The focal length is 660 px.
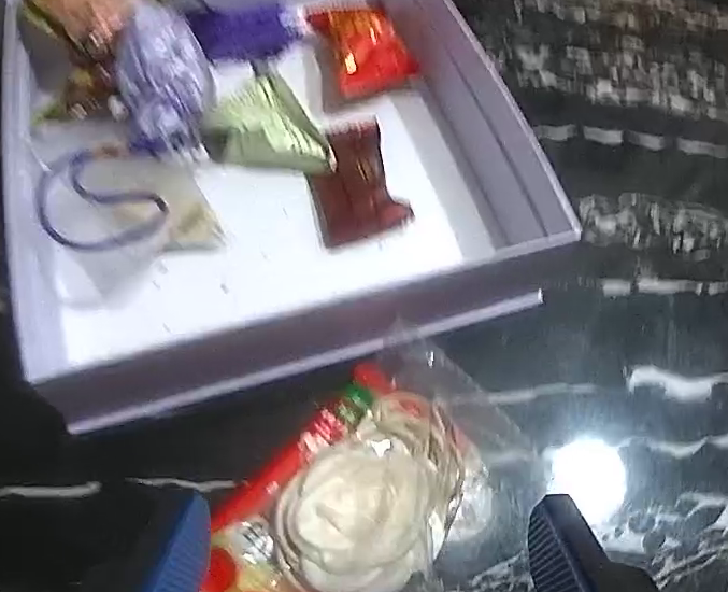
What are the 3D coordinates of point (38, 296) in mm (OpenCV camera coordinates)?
(-131, -1, 243)

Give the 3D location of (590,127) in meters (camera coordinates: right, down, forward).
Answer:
(0.133, -0.100, 0.365)

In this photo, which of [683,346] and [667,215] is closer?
[683,346]

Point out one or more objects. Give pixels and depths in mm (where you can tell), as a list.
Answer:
- table (667, 207): 346 mm
- smooth pale purple box (516, 185): 295 mm
- crinkly clear bag (355, 519)

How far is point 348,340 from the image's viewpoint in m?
0.27

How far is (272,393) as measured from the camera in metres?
0.27

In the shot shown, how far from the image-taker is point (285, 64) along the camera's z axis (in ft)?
1.16

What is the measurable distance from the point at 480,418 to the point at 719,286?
16.4 cm

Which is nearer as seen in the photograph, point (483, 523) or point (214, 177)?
point (483, 523)

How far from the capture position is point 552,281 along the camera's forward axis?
31.4 centimetres

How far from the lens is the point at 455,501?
0.24m

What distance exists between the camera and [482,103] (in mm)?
307

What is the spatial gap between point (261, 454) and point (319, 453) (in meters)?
0.03

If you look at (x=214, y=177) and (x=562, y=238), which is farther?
(x=214, y=177)

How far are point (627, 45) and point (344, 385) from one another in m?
0.31

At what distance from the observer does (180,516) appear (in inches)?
4.04

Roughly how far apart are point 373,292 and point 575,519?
0.482 ft

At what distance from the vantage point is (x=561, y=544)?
0.309ft
